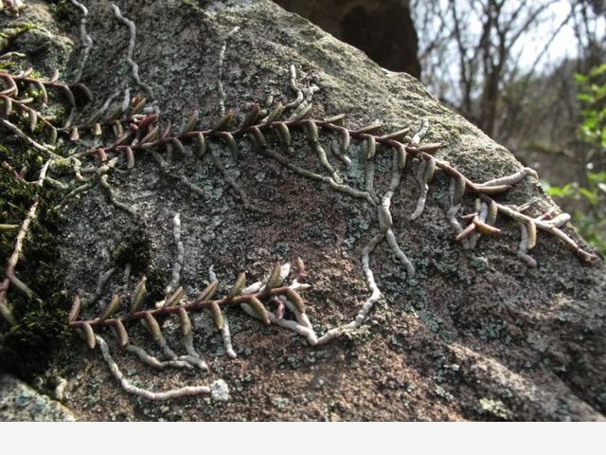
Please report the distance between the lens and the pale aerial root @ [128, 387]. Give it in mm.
275 mm

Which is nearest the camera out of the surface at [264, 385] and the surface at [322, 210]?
The surface at [264, 385]

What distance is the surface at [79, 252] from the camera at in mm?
313 mm

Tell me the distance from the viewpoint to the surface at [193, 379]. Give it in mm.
277 mm

